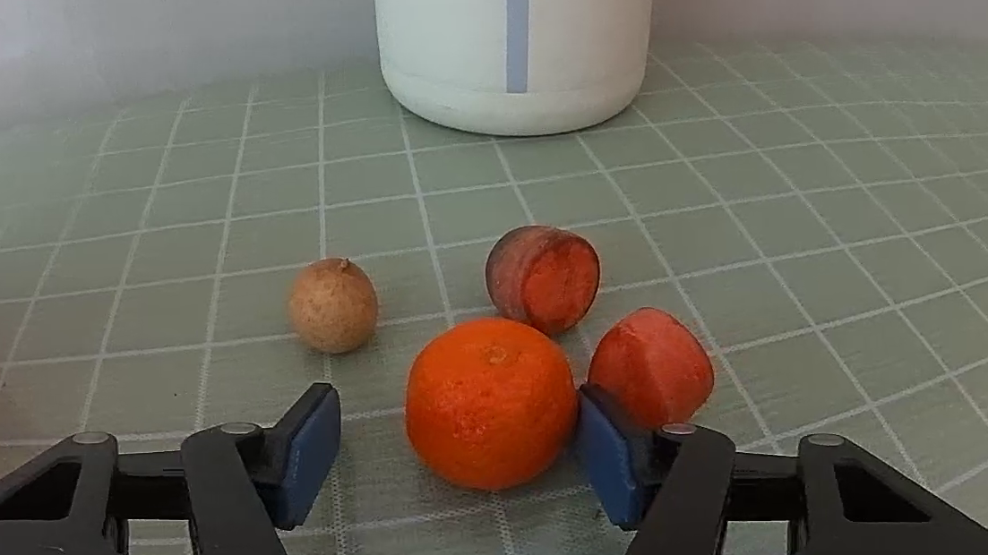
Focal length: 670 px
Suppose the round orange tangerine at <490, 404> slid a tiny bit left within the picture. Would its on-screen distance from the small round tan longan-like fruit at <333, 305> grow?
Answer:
no
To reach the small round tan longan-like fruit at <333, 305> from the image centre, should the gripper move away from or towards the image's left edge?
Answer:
towards
